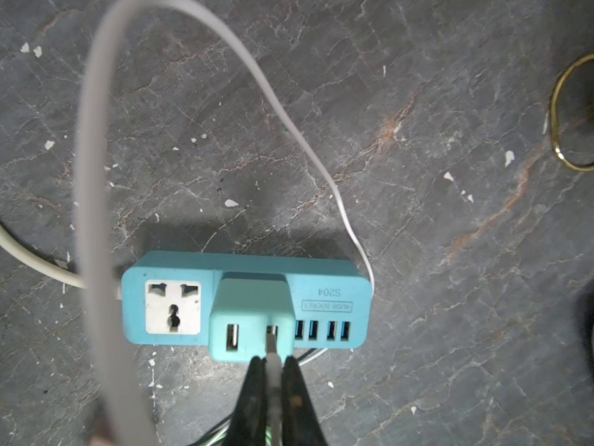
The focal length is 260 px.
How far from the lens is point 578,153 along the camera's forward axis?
213mm

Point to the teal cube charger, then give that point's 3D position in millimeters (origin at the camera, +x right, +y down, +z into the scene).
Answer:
(252, 310), at (-21, 38, 119)

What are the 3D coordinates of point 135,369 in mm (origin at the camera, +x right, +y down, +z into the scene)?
(-126, 106, 192)

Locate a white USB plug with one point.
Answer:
(273, 347)

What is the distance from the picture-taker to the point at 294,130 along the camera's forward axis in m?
0.179

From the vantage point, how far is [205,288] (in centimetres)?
15.8

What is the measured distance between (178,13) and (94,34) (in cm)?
5.3

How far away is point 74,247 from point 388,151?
23.2 centimetres

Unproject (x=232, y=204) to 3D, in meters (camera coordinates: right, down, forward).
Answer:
(-0.047, -0.012, 0.181)

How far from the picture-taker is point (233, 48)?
16.4cm

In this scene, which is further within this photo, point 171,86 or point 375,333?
point 375,333

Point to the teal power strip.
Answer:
(163, 269)

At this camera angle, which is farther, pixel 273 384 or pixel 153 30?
pixel 153 30

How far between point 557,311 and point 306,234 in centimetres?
22.7

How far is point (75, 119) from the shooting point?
0.514ft

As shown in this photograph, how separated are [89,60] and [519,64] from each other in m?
0.290

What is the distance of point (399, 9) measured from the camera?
175 mm

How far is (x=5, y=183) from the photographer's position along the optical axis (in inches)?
6.16

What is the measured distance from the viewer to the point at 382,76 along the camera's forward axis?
0.181 metres

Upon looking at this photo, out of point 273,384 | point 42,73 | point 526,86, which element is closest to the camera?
point 273,384
